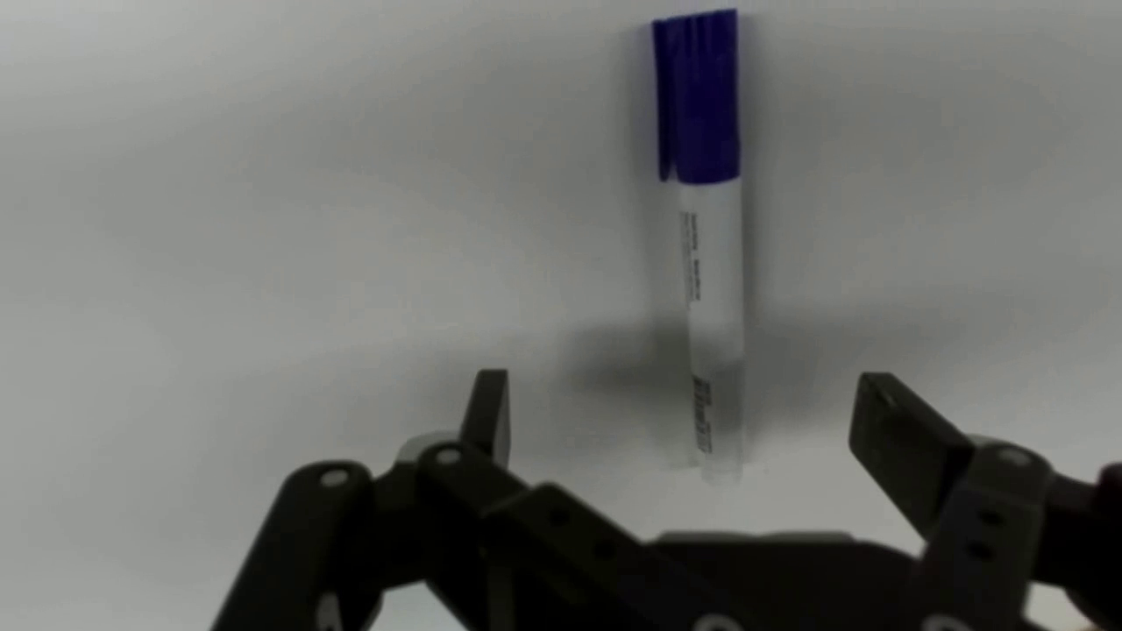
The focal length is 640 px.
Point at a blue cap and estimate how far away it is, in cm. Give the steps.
Pixel: (695, 38)
Edge pixels: (657, 99), (736, 95)
Size in the image = √((736 - 657)² + (99 - 95)²) = 79 px
True size ≈ 1.8 cm
Distance from the camera = focal length · true size / size in the image = 640 · 1.8 / 79 = 14.6 cm
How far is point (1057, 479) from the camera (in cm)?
11.6
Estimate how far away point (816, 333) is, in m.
0.19
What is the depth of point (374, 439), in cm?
20.1
